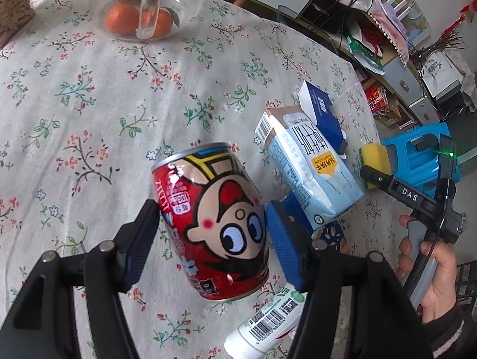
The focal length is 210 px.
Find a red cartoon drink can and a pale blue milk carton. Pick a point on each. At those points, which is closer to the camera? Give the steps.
Red cartoon drink can: pixel (216, 227), depth ≈ 9.4 cm
Pale blue milk carton: pixel (312, 169), depth ≈ 16.6 cm
Comparison: 9.4 < 16.6
Closer to the camera: red cartoon drink can
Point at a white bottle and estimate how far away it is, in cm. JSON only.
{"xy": [264, 323], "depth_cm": 12.0}
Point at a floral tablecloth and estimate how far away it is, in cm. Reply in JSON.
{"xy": [66, 128], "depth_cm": 15.2}
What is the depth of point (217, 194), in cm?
9.8
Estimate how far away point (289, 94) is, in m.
0.26
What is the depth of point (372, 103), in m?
0.95
